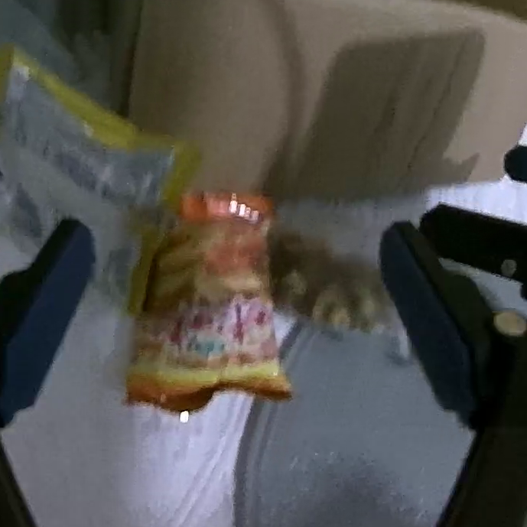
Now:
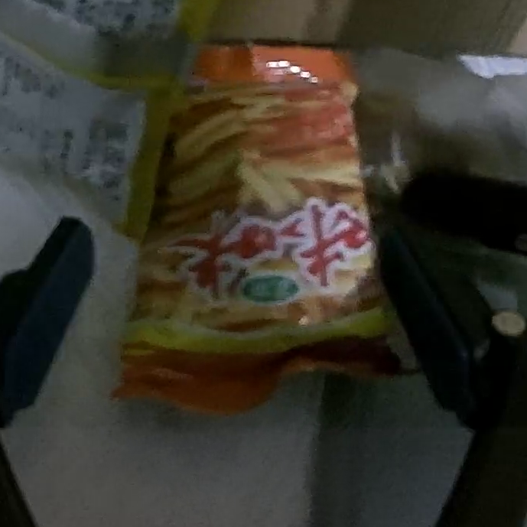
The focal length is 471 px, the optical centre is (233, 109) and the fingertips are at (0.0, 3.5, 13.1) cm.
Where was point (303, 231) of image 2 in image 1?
[230, 315]
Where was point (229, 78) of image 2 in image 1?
[191, 220]
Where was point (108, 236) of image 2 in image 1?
[117, 312]
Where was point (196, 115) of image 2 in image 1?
[170, 246]
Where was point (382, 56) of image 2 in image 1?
[299, 206]
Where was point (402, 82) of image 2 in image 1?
[312, 225]
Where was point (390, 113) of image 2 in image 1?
[297, 250]
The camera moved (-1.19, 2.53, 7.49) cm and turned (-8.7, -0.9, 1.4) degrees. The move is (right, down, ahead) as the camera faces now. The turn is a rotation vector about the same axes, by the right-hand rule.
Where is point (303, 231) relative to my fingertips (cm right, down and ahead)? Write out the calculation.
Same point in image 1: (230, 315)
Lens distortion: significant, but it mostly cancels in the depth
Corrected for the turn = (230, 315) rotated by (8.7, 0.9, -1.4) degrees = (241, 234)
Disparity in x = 241 - 303 = -62 px
Pixels from centre = 241 - 233 = 8 px
Depth = (focal length * move right - pixels from centre * move ahead) / disparity = (471 * (-1.19) - 8 * 7.49) / (-62) = (-560.49 - 59.92) / (-62) = -620.41 / (-62) = 10.0 cm
Right of the camera = (x - centre x) * depth / focal length = (303 - 233) * 10.0 / 471 = 1.5 cm
Down from the camera = (y - centre y) * depth / focal length = (231 - 109) * 10.0 / 471 = 2.6 cm
From the fingertips = (right, down, depth) - fingertips = (1.5, 2.6, 10.0) - (0.0, 3.5, 13.1) = (1.5, -0.9, -3.1) cm
Would the fingertips close on that exact spot? maybe
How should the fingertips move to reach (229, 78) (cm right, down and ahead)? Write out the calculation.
Same point in image 1: (191, 220)
Lens distortion: small
Corrected for the turn = (191, 220) rotated by (8.7, 0.9, -1.4) degrees = (201, 147)
Disparity in y = 147 - 78 = 69 px
Pixels from centre = 147 - 109 = 38 px
Depth = (focal length * move down - pixels from centre * move ahead) / disparity = (471 * 2.53 - 38 * 7.49) / 69 = (1191.63 - 284.62) / 69 = 907.01 / 69 = 13.1 cm
Right of the camera = (x - centre x) * depth / focal length = (229 - 233) * 13.1 / 471 = -0.1 cm
Down from the camera = (y - centre y) * depth / focal length = (78 - 109) * 13.1 / 471 = -0.9 cm
From the fingertips = (right, down, depth) - fingertips = (-0.1, -0.9, 13.1) - (0.0, 3.5, 13.1) = (-0.1, -4.4, 0.0) cm
Would the fingertips close on that exact spot? no
